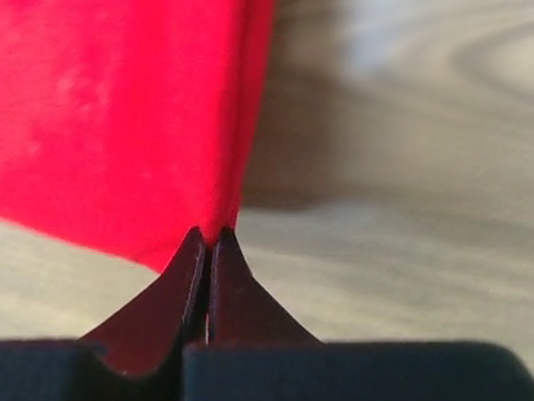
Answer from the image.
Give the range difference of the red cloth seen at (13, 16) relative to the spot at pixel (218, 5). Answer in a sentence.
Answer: The red cloth seen at (13, 16) sits 1.1in further back.
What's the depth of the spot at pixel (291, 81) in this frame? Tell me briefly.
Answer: 6.4in or so.
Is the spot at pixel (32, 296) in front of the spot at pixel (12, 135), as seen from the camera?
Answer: No.
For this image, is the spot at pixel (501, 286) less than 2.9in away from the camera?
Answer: No.
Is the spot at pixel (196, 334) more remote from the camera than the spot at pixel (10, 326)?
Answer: No.
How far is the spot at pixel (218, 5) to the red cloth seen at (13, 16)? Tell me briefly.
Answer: Around 3.0in, point to point.
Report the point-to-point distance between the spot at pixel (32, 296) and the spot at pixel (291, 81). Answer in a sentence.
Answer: They're about 6.9in apart.
